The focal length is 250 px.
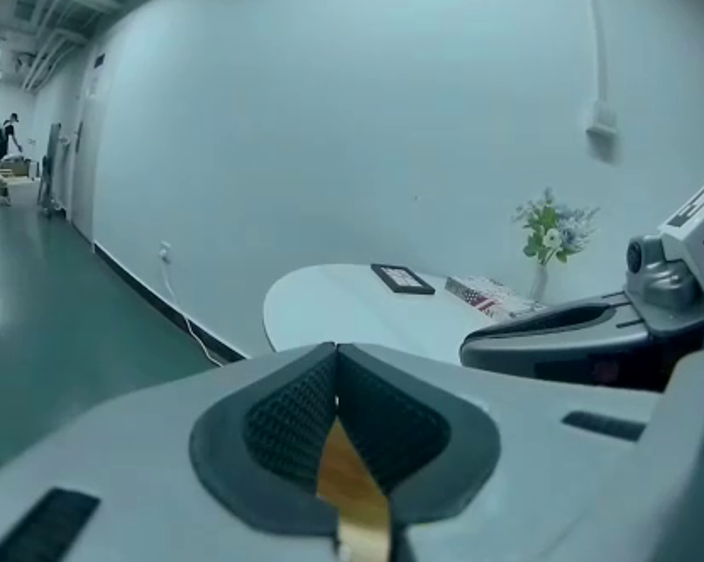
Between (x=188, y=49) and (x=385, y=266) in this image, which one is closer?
(x=385, y=266)

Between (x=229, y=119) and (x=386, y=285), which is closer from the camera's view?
(x=386, y=285)

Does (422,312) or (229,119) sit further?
(229,119)

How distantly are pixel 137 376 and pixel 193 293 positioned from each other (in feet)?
1.549

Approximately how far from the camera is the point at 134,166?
3.739 ft

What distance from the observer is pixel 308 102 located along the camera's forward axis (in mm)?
742

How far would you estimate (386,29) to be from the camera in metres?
0.590

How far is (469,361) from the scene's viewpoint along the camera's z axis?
145 millimetres

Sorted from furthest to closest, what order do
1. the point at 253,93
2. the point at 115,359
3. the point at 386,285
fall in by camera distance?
the point at 115,359, the point at 253,93, the point at 386,285

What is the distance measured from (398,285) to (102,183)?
2238mm

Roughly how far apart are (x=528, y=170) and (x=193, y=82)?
4.853ft

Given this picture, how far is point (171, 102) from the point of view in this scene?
0.935 m

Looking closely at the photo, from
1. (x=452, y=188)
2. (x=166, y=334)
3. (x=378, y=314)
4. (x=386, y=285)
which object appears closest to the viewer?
(x=378, y=314)

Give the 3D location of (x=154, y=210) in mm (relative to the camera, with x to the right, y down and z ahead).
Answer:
(-1093, -343, 1141)

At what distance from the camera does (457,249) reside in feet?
2.436

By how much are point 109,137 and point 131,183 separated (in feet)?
1.926

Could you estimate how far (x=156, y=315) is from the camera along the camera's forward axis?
128.8 cm

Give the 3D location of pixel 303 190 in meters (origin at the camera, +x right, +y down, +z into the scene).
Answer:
(-0.168, -0.314, 0.838)

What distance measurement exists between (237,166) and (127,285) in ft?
4.252

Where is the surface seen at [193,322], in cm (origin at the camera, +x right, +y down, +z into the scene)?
(-81.7, 24.8, 121.9)

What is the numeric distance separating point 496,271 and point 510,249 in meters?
0.076

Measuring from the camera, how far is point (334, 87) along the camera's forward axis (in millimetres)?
701

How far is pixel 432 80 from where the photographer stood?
61.2 cm
